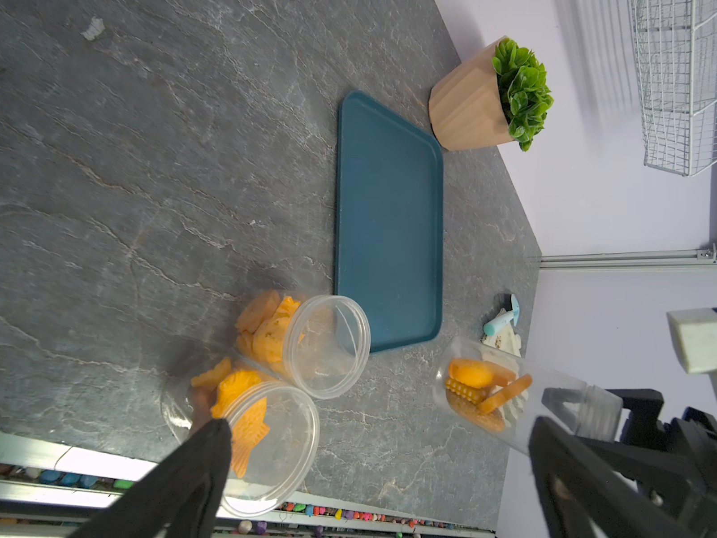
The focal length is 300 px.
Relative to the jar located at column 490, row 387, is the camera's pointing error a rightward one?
No
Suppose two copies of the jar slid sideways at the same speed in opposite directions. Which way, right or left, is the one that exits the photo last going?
Left
